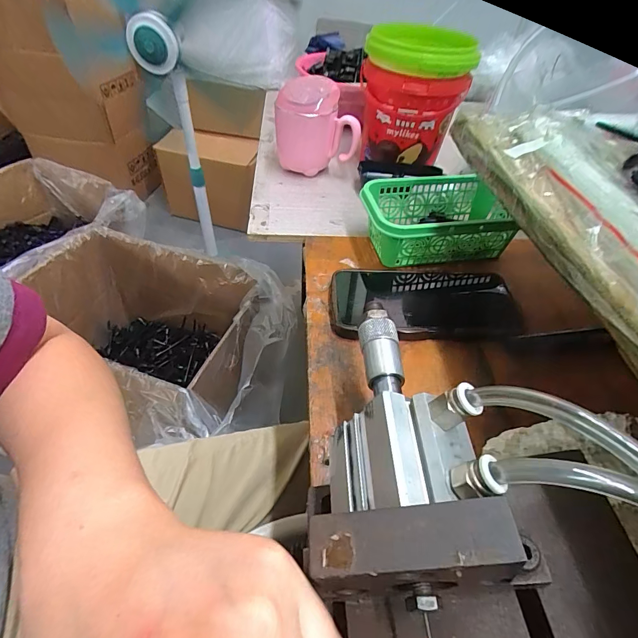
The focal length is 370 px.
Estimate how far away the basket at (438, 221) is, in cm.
39.5
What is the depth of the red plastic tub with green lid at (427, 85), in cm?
49.7
